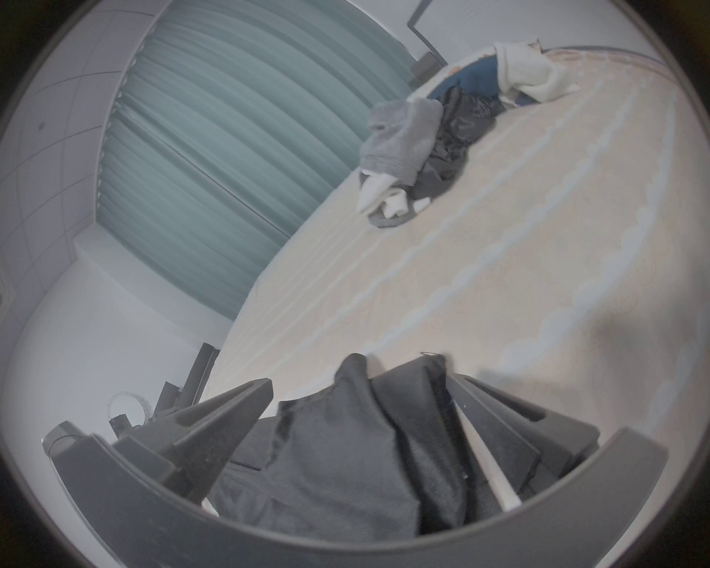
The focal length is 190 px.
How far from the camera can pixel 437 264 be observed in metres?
0.179

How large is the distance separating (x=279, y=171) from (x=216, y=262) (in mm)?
1164

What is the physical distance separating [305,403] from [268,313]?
1.464ft

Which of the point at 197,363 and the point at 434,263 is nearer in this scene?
the point at 434,263

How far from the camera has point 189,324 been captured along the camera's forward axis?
1.881 m

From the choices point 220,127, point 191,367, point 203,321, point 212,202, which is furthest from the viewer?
point 203,321

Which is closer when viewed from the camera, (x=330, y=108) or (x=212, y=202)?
(x=330, y=108)

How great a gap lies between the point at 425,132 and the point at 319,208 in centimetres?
101.6

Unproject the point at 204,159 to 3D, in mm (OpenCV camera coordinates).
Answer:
(-1232, -1017, 1140)

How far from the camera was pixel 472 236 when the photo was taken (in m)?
0.163

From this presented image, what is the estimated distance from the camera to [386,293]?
8.39 inches

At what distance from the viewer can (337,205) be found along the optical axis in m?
0.758

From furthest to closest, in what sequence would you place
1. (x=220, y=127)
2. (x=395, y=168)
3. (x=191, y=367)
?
1. (x=191, y=367)
2. (x=220, y=127)
3. (x=395, y=168)

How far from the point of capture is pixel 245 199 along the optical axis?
1404mm

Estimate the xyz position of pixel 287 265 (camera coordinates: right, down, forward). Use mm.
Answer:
(-292, -81, 804)

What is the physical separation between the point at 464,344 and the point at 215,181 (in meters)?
1.919

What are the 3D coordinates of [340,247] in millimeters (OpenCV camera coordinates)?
(-30, -78, 411)

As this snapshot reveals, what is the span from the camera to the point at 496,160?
187 millimetres

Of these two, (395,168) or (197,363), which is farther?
(197,363)

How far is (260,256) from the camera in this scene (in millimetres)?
1743

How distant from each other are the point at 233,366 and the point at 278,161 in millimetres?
1420

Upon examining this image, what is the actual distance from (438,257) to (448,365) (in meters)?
0.107

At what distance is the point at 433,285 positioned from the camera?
170 mm
